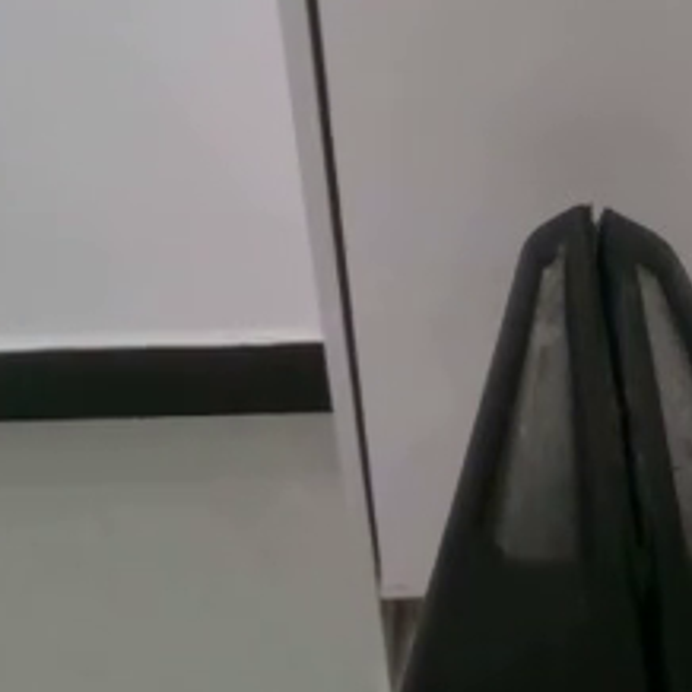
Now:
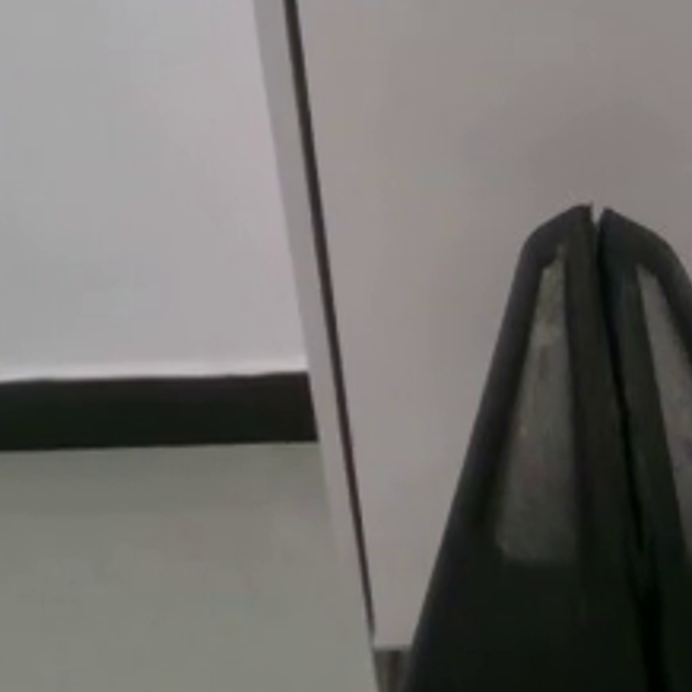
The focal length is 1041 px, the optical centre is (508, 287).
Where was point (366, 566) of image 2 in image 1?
[373, 515]
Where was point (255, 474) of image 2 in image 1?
[262, 442]
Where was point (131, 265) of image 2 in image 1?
[142, 236]
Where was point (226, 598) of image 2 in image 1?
[236, 560]
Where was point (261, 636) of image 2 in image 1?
[270, 596]
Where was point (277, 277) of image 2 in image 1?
[284, 248]
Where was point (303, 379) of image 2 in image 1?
[318, 349]
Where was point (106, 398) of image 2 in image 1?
[117, 368]
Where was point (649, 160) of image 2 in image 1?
[642, 116]
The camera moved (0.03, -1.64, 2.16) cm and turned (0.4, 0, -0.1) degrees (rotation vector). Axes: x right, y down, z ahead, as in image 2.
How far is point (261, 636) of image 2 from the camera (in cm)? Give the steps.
In image 1: (270, 596)
Lens distortion: small
Without the rotation = (270, 596) rotated by (-0.4, 0, 0.1) degrees = (269, 604)
Shift in y = 604 − 636 = -32 px
Pixels from centre = 604 − 287 = 317 px
Depth = (focal length × move down − pixels from centre × move ahead) / shift = (1041 × (-1.64) − 317 × 2.16) / (-32) = (-1707.24 − 684.72) / (-32) = -2391.96 / (-32) = 74.7 cm
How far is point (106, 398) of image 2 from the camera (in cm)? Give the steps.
In image 1: (117, 368)
Lens distortion: small
Without the rotation = (117, 368) rotated by (-0.4, 0, 0.1) degrees = (117, 375)
Shift in y = 375 − 398 = -23 px
Pixels from centre = 375 − 287 = 88 px
Depth = (focal length × move down − pixels from centre × move ahead) / shift = (1041 × (-1.64) − 88 × 2.16) / (-23) = (-1707.24 − 190.08) / (-23) = -1897.32 / (-23) = 82.5 cm
